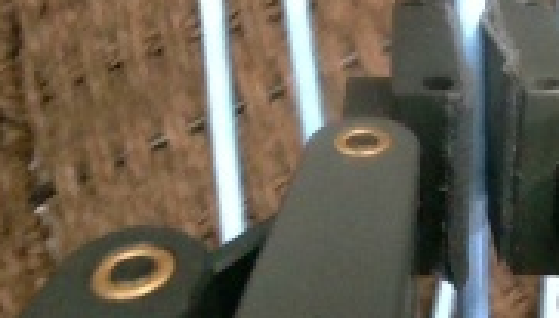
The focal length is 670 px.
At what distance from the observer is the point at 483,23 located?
10.0 cm

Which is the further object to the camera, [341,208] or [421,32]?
[421,32]

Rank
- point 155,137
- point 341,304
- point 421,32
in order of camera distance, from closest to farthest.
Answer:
point 341,304 → point 421,32 → point 155,137

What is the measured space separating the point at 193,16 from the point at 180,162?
0.041m

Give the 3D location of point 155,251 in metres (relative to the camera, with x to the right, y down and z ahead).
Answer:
(-0.011, 0.009, 0.069)

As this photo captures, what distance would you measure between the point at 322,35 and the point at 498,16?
9.3 cm

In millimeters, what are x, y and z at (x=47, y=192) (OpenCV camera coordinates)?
(-58, 8, 189)

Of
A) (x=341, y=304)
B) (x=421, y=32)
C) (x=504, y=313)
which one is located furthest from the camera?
(x=504, y=313)

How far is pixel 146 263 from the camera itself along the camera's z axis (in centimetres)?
6.9

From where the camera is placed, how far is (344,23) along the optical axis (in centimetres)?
18.8

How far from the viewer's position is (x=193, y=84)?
0.623 ft

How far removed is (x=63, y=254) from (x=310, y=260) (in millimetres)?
137

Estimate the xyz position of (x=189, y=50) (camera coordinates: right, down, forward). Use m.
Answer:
(-0.024, -0.030, 0.192)

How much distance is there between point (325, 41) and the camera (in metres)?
0.188

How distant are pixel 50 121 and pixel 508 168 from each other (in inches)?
5.54

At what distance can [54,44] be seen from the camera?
19.7cm

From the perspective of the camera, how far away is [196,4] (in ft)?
0.637

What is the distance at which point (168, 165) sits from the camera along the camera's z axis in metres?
0.186

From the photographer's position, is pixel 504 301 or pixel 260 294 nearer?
pixel 260 294

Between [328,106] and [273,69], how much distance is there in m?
0.019

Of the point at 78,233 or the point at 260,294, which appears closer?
the point at 260,294

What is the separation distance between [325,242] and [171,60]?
0.450 ft

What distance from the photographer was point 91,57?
0.639 feet
